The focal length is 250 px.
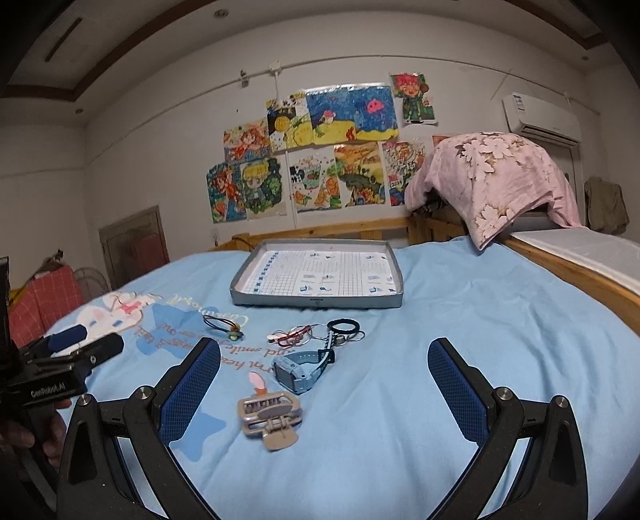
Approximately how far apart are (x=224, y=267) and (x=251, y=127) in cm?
110.9

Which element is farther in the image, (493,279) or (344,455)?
(493,279)

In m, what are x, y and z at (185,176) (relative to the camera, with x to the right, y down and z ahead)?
(-0.925, -0.635, 1.404)

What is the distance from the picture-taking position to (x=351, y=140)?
1.257m

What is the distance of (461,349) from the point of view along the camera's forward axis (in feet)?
0.799

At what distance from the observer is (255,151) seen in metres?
1.325

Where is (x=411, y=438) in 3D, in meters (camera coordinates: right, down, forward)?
(0.077, 0.145, 0.165)

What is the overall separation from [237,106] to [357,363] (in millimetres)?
1607

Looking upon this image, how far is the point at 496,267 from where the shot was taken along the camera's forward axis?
17.34 inches

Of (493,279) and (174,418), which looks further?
(493,279)

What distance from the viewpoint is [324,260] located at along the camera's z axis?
2.077 feet

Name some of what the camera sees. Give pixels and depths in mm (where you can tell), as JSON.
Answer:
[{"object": "black hair tie", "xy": [343, 325]}, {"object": "red string bracelet", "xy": [294, 335]}, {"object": "shallow grey tray", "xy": [317, 301], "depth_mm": 463}, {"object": "bead", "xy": [222, 325]}, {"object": "wooden bed rail", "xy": [576, 280]}, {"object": "blue watch", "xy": [300, 366]}]

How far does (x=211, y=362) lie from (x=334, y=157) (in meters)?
1.387

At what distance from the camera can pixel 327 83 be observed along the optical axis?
1.159 m

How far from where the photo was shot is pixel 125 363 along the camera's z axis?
0.905 feet

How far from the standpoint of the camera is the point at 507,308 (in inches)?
11.31

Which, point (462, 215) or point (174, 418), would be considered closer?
point (174, 418)

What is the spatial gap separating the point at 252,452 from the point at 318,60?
1.741 m
